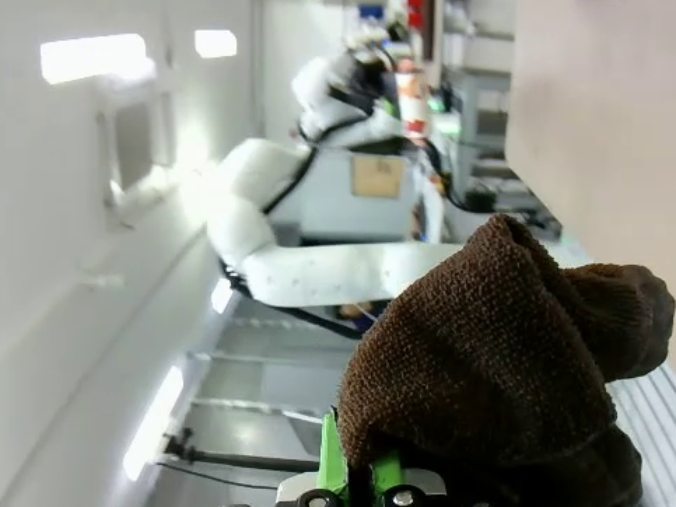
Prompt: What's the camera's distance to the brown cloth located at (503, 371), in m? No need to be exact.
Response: 0.12 m

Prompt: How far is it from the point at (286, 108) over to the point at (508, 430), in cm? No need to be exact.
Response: 598 cm

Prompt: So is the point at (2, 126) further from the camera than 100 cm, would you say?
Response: Yes

